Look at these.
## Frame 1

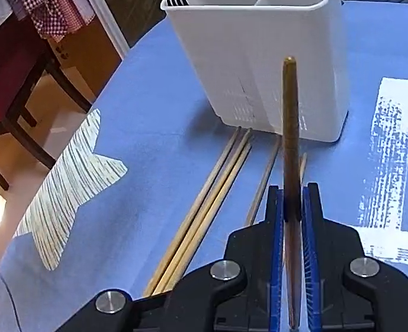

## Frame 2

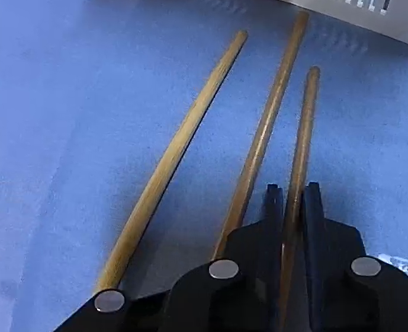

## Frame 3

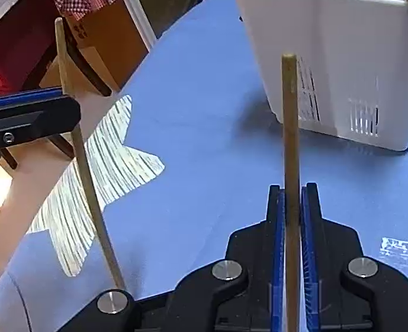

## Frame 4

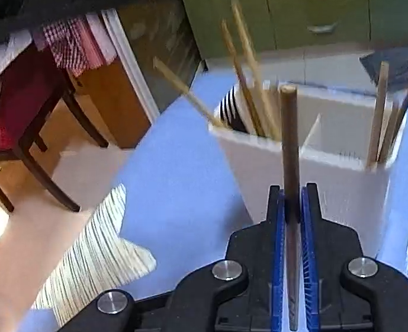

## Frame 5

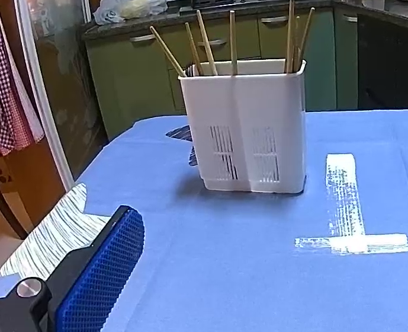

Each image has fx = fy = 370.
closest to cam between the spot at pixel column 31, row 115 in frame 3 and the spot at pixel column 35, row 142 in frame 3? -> The spot at pixel column 31, row 115 in frame 3
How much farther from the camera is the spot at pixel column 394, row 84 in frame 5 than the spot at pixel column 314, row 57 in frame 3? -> 96.3 cm
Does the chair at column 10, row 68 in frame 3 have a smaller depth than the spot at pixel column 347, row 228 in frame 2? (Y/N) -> N
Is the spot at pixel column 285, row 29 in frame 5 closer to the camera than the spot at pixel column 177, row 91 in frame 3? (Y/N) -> N
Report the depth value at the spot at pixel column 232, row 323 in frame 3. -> ~7.4 cm
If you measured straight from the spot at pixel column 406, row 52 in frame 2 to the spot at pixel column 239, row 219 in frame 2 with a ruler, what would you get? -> ~9.3 cm
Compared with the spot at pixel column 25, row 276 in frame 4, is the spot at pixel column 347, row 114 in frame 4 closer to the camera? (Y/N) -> Y
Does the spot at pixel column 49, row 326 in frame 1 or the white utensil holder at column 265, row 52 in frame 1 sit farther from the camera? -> The spot at pixel column 49, row 326 in frame 1
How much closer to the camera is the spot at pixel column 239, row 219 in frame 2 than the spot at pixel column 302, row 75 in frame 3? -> 13.8 cm
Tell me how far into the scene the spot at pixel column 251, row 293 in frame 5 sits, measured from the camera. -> ~33.0 cm
